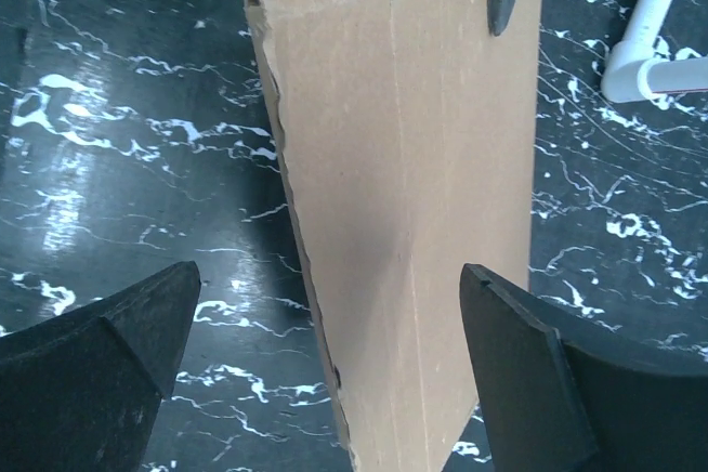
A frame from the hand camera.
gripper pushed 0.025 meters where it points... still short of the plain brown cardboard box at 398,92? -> Yes.
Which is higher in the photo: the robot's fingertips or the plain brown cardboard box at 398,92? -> The plain brown cardboard box at 398,92.
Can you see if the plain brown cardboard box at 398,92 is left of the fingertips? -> No.
